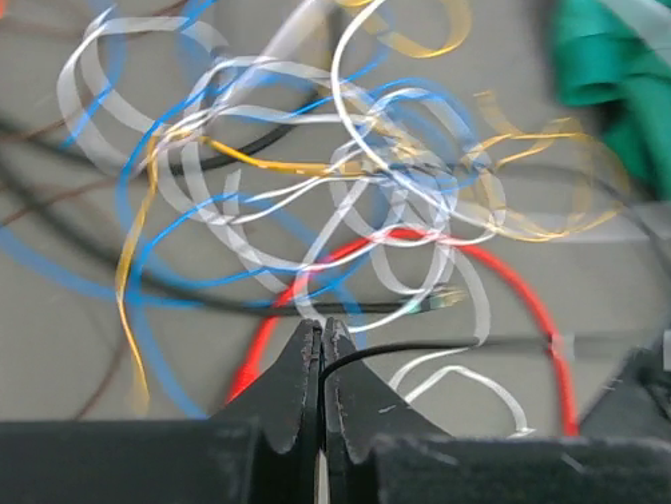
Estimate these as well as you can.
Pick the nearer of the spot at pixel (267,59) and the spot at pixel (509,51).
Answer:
That would be the spot at pixel (267,59).
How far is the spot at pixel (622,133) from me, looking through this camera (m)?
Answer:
Roughly 0.419 metres from the viewpoint.
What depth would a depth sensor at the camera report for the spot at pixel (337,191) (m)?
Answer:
That's 0.327 metres.
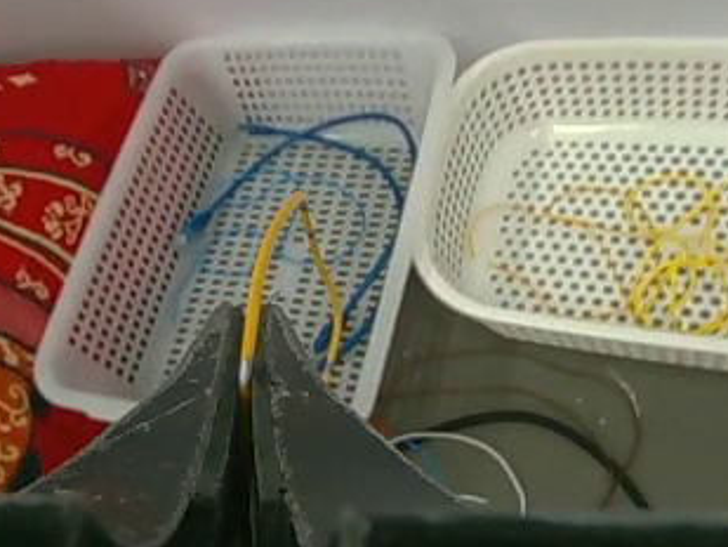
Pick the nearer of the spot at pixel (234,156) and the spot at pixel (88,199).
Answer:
That would be the spot at pixel (88,199).
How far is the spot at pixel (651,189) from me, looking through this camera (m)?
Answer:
Roughly 0.727 metres from the viewpoint.
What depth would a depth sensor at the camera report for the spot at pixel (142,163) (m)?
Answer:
That's 0.758 metres.
